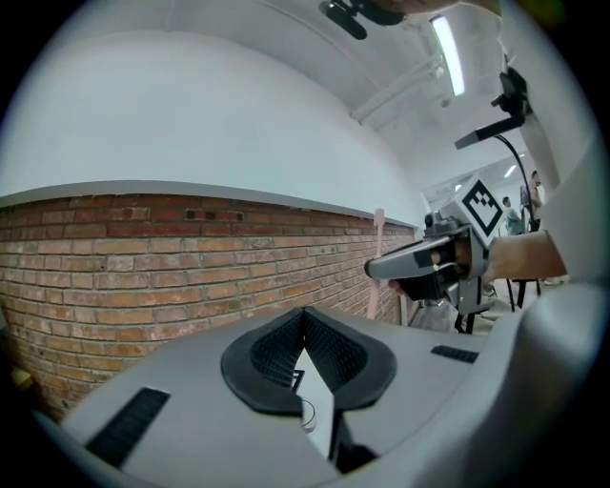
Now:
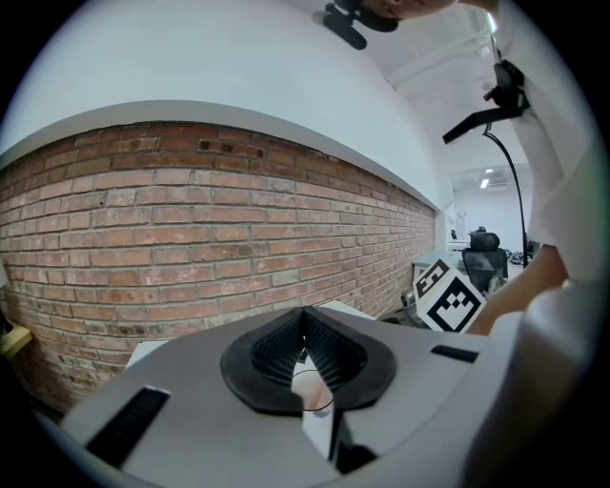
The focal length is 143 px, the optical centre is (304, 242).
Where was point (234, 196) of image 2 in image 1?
[221, 259]
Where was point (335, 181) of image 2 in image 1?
[309, 229]
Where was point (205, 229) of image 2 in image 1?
[198, 290]
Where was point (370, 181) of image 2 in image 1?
[342, 220]
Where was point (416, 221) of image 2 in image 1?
[394, 244]
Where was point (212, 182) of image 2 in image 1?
[200, 248]
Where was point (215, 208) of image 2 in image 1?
[205, 271]
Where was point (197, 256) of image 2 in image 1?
[194, 314]
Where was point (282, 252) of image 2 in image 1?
[267, 301]
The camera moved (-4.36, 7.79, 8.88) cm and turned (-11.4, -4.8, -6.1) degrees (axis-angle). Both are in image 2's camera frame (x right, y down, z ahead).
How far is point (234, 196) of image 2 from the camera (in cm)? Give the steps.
In image 1: (221, 259)
Lens distortion: too large to triangulate
Depth ≈ 42.3 cm
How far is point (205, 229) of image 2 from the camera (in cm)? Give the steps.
In image 1: (198, 290)
Lens distortion: too large to triangulate
Depth ≈ 37.9 cm
